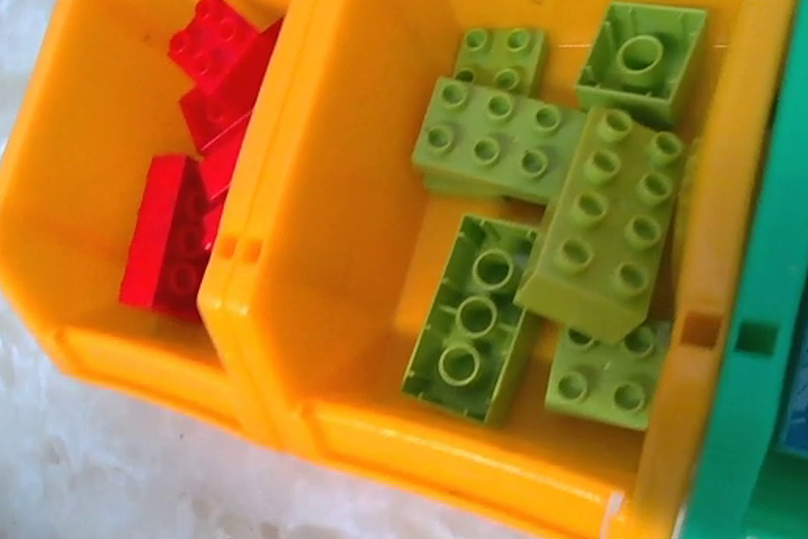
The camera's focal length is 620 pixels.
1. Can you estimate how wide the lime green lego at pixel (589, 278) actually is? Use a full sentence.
The lime green lego at pixel (589, 278) is approximately 1.2 in in width.
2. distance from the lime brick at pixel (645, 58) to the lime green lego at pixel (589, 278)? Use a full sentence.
The distance of the lime brick at pixel (645, 58) from the lime green lego at pixel (589, 278) is about 3.4 in.
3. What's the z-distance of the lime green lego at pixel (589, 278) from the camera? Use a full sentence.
Measured from the camera, the lime green lego at pixel (589, 278) is 6.2 in away.
